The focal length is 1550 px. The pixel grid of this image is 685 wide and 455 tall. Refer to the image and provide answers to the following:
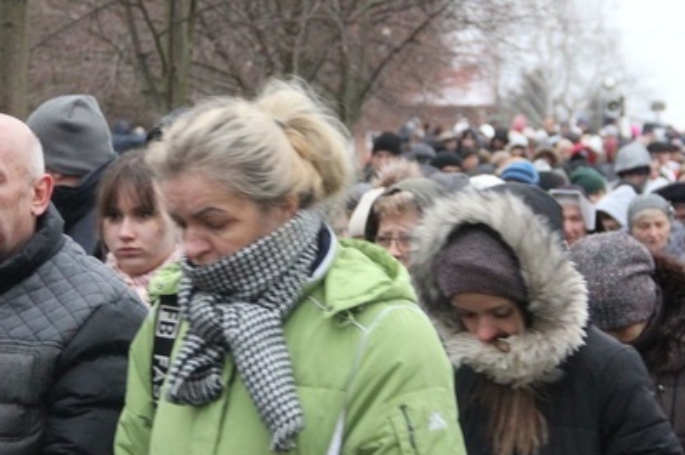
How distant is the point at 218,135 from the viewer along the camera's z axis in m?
3.04

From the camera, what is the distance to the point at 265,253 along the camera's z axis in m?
3.03

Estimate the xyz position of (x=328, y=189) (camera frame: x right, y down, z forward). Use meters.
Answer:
(-0.03, -0.08, 3.22)

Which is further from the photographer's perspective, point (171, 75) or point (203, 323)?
point (171, 75)

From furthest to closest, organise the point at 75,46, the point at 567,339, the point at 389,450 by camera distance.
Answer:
the point at 75,46 > the point at 567,339 > the point at 389,450

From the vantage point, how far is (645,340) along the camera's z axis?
477 centimetres

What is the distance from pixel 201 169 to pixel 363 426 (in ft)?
1.95

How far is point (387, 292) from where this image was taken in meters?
3.04

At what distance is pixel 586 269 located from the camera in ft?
15.4

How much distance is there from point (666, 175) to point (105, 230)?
1271 centimetres

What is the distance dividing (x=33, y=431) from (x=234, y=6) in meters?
9.27

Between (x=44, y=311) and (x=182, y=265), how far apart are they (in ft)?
1.97

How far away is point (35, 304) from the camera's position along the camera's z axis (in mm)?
3650

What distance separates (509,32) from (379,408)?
17.2 meters

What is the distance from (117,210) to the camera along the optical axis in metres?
5.11

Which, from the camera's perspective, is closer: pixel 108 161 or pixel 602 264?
pixel 602 264

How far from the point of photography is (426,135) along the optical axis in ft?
87.7

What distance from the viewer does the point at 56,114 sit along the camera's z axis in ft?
18.7

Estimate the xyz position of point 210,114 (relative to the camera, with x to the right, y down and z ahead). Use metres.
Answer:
(-0.27, -0.23, 3.10)

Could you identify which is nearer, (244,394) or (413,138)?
(244,394)

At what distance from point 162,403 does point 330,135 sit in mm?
652

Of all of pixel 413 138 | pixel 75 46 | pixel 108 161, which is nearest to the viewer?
pixel 108 161

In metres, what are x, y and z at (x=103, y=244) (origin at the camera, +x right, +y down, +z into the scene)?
(-0.84, 0.06, 5.41)
